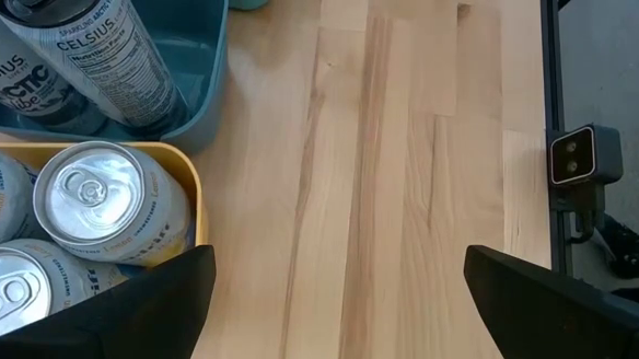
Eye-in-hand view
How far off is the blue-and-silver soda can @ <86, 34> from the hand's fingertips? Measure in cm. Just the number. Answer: 17.0
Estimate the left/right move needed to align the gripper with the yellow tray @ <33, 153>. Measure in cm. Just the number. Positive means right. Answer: -19.1
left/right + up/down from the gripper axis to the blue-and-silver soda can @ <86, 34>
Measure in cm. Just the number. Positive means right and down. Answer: -12.2, -7.3
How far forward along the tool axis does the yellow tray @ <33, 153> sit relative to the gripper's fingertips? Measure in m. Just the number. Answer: 0.124
